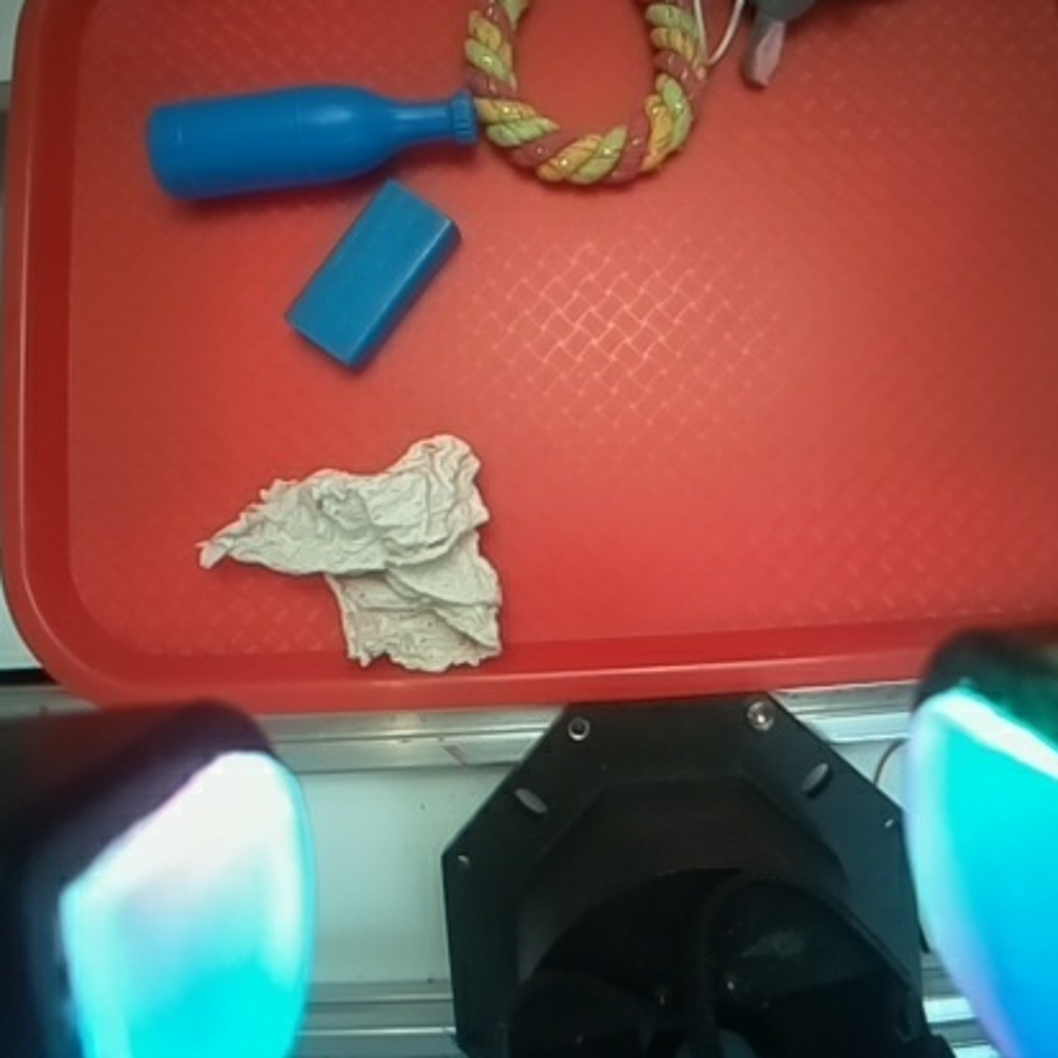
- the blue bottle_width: 3.0 centimeters
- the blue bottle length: 10.4 centimeters
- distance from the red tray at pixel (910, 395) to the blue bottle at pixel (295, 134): 21.3 centimeters
